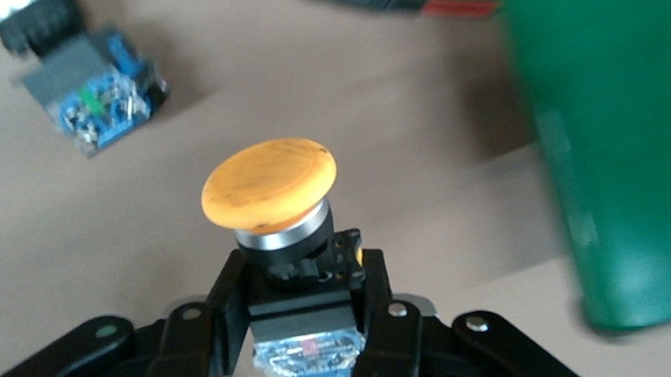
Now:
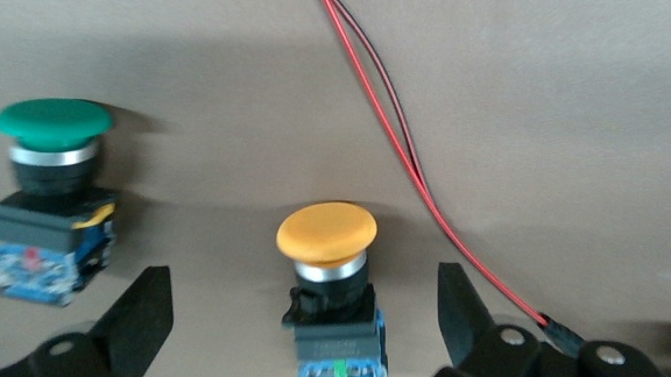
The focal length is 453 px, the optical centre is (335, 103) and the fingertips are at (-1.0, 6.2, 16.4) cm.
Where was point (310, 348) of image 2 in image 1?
[44, 87]
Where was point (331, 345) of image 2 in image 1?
[60, 74]
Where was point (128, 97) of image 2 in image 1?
out of view
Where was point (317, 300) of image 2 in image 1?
[21, 36]
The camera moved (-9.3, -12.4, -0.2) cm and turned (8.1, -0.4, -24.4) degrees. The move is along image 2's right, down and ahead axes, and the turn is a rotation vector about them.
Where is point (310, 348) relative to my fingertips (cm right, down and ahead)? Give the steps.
Same point in image 1: (44, 87)
Lens distortion: small
Without the rotation = (44, 87) rotated by (-8.1, 0.4, 24.4) degrees = (71, 33)
Parallax in y = 33 − 348 = -315 px
Pixels from centre = 33 − 103 = -70 px
Depth = (focal length × move down − pixels from centre × move ahead) / parallax = (453 × (-12.4) − (-70) × (-0.2)) / (-315) = (-5617.2 − 14) / (-315) = -5631.2 / (-315) = 17.9 cm
Right of the camera = (x − centre x) × depth / focal length = (310 − 335) × 17.9 / 453 = -1.0 cm
Down from the camera = (y − centre y) × depth / focal length = (348 − 103) × 17.9 / 453 = 9.7 cm
From the fingertips = (right, down, depth) − fingertips = (-1.0, 9.7, 17.9) − (-1.0, 6.2, 16.4) = (0.0, 3.5, 1.5) cm
Would the fingertips close on that exact spot? no
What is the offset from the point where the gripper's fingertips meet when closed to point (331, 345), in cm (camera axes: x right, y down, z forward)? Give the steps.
Same point in image 1: (60, 74)
Lens distortion: small
Without the rotation = (60, 74) rotated by (-8.1, 0.4, 24.4) degrees = (91, 28)
Parallax in y = 28 − 345 = -317 px
Pixels from centre = 28 − 103 = -75 px
Depth = (focal length × move down − pixels from centre × move ahead) / parallax = (453 × (-12.4) − (-75) × (-0.2)) / (-317) = (-5617.2 − 15) / (-317) = -5632.2 / (-317) = 17.8 cm
Right of the camera = (x − centre x) × depth / focal length = (331 − 335) × 17.8 / 453 = -0.2 cm
Down from the camera = (y − centre y) × depth / focal length = (345 − 103) × 17.8 / 453 = 9.5 cm
From the fingertips = (right, down, depth) − fingertips = (-0.2, 9.5, 17.8) − (-1.0, 6.2, 16.4) = (0.8, 3.3, 1.4) cm
Would the fingertips close on that exact spot? no
